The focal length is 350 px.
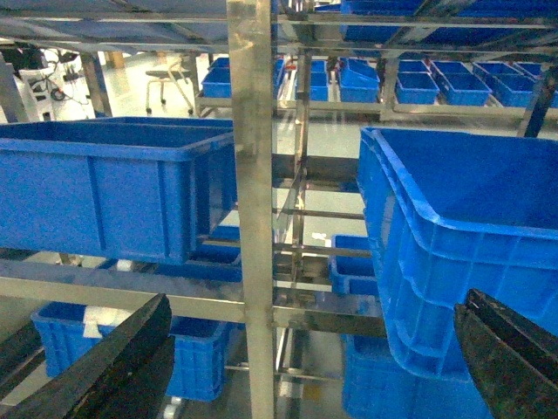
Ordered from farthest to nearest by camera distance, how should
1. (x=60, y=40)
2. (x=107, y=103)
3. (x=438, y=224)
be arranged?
(x=107, y=103) → (x=60, y=40) → (x=438, y=224)

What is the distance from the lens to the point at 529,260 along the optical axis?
0.271 meters

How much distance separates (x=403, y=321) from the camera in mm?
343

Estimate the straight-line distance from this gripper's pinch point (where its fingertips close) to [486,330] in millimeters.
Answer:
42

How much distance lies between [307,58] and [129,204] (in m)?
0.695

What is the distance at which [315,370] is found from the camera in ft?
3.548

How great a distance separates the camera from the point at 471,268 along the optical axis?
0.913 feet

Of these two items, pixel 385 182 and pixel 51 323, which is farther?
pixel 51 323

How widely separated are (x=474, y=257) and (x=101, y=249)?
49.3 cm

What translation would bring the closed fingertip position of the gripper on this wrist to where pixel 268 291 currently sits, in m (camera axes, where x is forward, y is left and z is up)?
(0.341, 0.035, -0.066)

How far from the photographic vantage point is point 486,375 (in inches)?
3.50

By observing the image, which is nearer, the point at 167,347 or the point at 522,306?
the point at 167,347

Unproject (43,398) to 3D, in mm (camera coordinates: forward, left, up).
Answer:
(67, 48, -34)

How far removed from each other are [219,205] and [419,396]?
0.541 meters

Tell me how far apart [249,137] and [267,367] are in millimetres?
348

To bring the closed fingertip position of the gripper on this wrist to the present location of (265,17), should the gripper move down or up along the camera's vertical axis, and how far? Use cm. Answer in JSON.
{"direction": "up", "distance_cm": 19.6}

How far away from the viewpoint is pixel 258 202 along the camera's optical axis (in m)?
0.378

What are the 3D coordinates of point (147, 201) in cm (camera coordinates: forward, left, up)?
(48.8, 19.8, 2.9)

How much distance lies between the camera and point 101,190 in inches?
19.35

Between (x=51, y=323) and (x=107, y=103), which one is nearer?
(x=51, y=323)

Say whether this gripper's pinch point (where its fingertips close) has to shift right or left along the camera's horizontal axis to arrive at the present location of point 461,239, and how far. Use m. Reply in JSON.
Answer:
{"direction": "right", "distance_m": 0.124}

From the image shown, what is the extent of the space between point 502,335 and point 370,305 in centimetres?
37.8

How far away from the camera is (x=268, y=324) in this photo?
1.539ft

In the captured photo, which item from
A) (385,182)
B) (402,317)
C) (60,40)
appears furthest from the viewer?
(60,40)

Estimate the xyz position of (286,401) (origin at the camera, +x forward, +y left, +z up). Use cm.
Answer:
(104.2, 1.1, -53.5)

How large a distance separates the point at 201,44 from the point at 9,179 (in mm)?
495

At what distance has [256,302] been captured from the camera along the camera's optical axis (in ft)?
1.482
